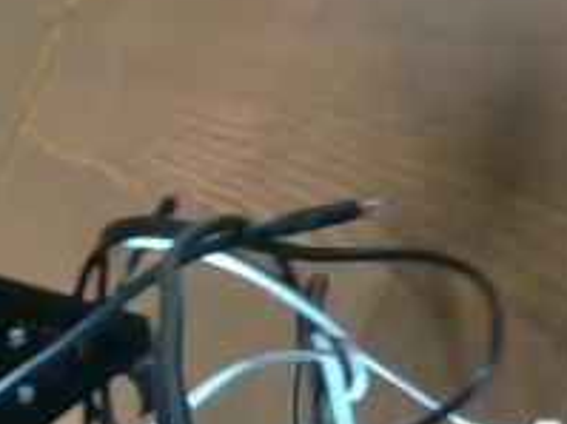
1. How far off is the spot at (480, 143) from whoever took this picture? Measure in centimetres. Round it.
50
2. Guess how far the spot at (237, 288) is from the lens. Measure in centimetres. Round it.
59
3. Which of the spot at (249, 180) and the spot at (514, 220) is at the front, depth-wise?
spot at (514, 220)
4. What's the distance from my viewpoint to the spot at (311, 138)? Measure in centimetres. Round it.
59
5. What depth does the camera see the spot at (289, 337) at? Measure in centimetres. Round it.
53
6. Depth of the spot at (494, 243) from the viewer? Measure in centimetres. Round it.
46
